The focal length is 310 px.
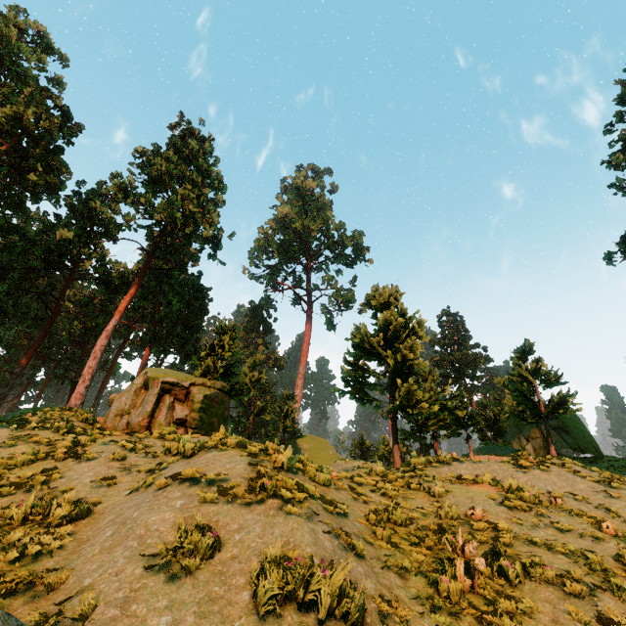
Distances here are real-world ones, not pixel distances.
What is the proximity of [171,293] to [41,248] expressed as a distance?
42.4 ft

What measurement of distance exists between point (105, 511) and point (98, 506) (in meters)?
0.36

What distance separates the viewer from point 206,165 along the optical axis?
3012 cm

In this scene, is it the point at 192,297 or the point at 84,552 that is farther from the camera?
the point at 192,297

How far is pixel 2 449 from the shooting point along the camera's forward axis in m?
8.83

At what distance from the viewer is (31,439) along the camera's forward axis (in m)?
9.16

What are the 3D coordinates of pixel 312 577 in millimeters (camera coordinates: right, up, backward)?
(-6, -3181, -3764)

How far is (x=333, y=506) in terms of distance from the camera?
253 inches

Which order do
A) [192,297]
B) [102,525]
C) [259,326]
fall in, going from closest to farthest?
[102,525] < [192,297] < [259,326]

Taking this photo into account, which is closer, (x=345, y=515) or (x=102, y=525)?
(x=102, y=525)

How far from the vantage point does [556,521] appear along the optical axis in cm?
768

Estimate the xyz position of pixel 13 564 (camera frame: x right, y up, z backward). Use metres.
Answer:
(-4.26, -3.58, -4.45)

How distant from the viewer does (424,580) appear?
16.8ft

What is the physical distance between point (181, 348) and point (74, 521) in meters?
35.6

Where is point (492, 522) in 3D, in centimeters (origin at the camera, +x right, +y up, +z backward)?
(412, -481, -718)

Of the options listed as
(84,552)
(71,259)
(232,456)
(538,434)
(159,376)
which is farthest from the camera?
(71,259)

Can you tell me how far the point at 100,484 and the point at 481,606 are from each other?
7.66 m

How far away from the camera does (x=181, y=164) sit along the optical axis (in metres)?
28.9

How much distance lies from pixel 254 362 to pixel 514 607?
141ft

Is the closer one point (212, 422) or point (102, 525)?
point (102, 525)

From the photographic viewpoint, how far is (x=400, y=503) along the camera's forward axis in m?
8.30

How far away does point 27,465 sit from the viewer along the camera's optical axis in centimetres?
779

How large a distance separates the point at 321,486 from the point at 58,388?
91320 mm
